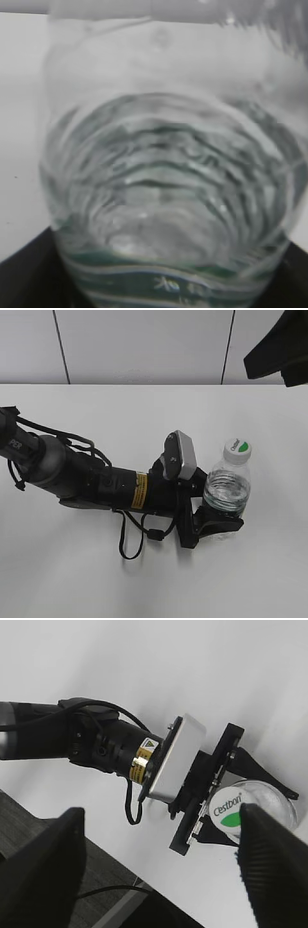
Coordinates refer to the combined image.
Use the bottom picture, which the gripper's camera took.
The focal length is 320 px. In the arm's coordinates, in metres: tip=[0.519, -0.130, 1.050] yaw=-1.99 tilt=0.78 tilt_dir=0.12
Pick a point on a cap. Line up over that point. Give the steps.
Cap: at (230, 811)
Going straight down, the gripper lands at: (230, 832)
Error right in the image ≈ 0.000 m
Error up in the image ≈ 0.014 m
Image right, in the arm's axes = (cos(yaw), sin(yaw)) = (cos(-1.99), sin(-1.99)) = (-0.407, -0.913)
Image up, in the arm's axes = (-sin(yaw), cos(yaw)) = (0.913, -0.407)
Move = error right × image right + error up × image up = 0.000 × (-0.407, -0.913) + 0.014 × (0.913, -0.407) = (0.013, -0.006) m
Goal = tip + move = (0.519, -0.130) + (0.013, -0.006) = (0.532, -0.136) m
Length of the move = √(0.013² + (-0.006)²) = 0.014 m
Lined up before moving (within 0.02 m)? 0.014 < 0.02, so yes
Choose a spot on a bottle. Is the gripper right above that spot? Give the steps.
Bottle: at (274, 805)
Going straight down, the gripper lands at: (230, 832)
Error right in the image ≈ 0.022 m
Error up in the image ≈ 0.022 m
Image right, in the arm's axes = (cos(yaw), sin(yaw)) = (cos(-1.99), sin(-1.99)) = (-0.407, -0.913)
Image up, in the arm's axes = (-sin(yaw), cos(yaw)) = (0.913, -0.407)
Move = error right × image right + error up × image up = 0.022 × (-0.407, -0.913) + 0.022 × (0.913, -0.407) = (0.011, -0.029) m
Goal = tip + move = (0.519, -0.130) + (0.011, -0.029) = (0.530, -0.159) m
Length of the move = √(0.011² + (-0.029)²) = 0.031 m
Lined up (within 0.02 m)? 0.031 ≥ 0.02, so no
